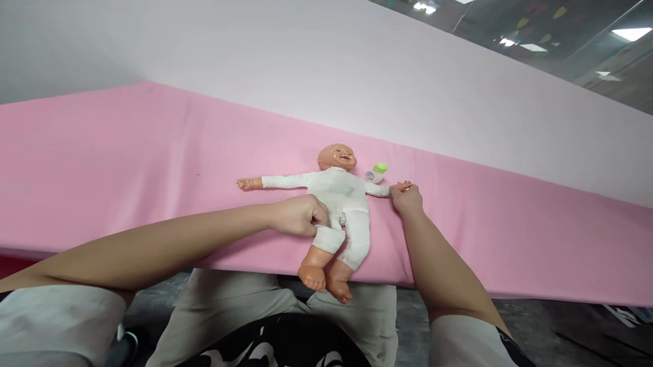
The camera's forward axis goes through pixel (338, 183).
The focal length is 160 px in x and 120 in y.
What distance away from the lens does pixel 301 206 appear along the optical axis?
0.272 m

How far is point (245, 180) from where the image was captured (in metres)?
0.398

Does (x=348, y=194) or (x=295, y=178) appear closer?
(x=348, y=194)

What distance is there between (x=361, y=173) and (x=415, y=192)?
0.701ft

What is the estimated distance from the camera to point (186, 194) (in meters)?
0.362

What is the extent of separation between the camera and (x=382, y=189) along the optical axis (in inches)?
19.37

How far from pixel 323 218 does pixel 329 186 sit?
0.131 meters

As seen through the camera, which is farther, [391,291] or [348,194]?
[391,291]

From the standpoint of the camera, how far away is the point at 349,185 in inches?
16.25

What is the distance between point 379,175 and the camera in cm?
51.7

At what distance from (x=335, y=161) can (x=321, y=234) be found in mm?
256

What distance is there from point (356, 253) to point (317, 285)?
0.331 ft

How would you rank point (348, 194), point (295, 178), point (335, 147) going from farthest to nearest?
point (335, 147) > point (295, 178) > point (348, 194)

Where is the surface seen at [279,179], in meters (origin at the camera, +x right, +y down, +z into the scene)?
(-0.154, -0.015, 0.413)

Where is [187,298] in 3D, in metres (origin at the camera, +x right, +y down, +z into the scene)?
(-0.325, 0.323, 0.341)

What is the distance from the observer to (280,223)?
0.268 metres

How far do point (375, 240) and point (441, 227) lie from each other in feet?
0.837

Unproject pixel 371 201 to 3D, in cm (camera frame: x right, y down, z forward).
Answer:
(9.9, 6.8, 48.3)

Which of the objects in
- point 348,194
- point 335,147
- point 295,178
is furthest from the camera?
point 335,147

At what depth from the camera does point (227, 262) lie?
28.5 cm

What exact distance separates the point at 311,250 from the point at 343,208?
137mm

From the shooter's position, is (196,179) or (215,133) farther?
(215,133)

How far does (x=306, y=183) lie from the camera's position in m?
0.432
